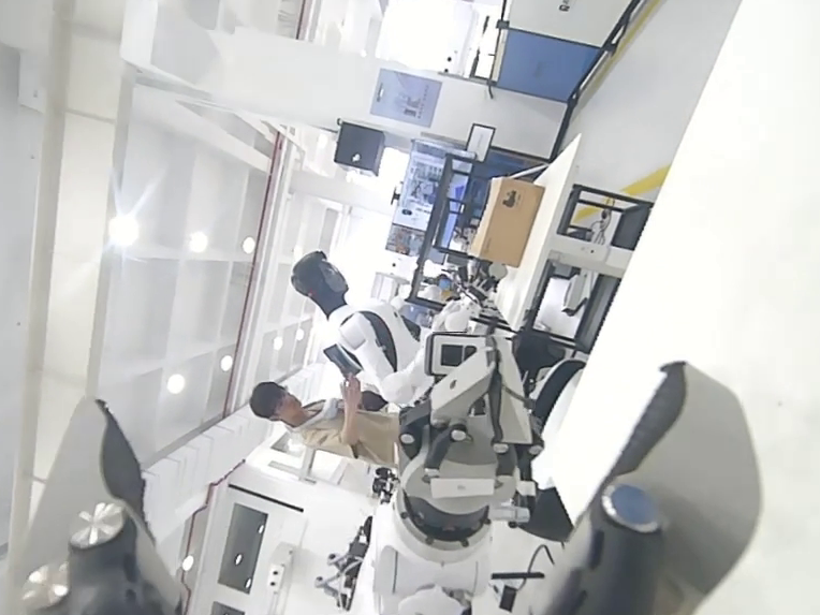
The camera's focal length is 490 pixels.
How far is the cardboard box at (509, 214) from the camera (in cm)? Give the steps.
Real span ≈ 28.7 cm
Endpoints: (494, 261), (520, 180)
Span in the image = sqrt((520 - 494)^2 + (261 - 180)^2) = 85 px
Depth = focal length * real span / span in the image = 490 * 28.7 / 85 = 165.4 cm
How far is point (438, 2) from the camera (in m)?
5.00
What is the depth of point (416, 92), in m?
4.45
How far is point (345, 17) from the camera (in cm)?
536.5
